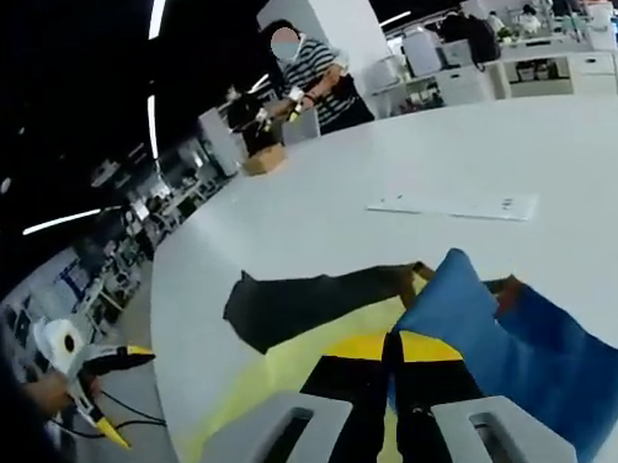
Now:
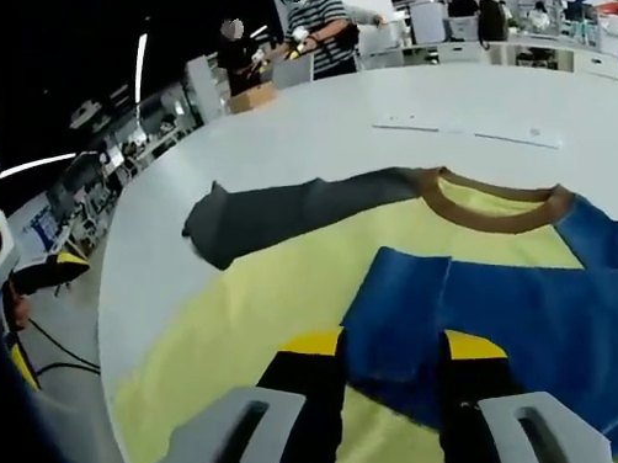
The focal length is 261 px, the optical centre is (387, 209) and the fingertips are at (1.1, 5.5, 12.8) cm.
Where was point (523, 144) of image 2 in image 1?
[495, 220]
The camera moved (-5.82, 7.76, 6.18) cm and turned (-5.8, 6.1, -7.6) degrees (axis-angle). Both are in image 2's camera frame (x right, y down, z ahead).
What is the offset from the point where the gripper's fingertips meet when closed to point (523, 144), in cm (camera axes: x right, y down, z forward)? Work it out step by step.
Same point in image 1: (495, 220)
Lens distortion: too large to triangulate
Depth ~ 28.2 cm
Right of the camera ~ 16.7 cm
Down from the camera ~ -7.9 cm
From the fingertips = (right, down, depth) - fingertips = (16.7, -7.9, 28.2) - (1.1, 5.5, 12.8) = (15.6, -13.4, 15.4) cm
Between the fingers? no
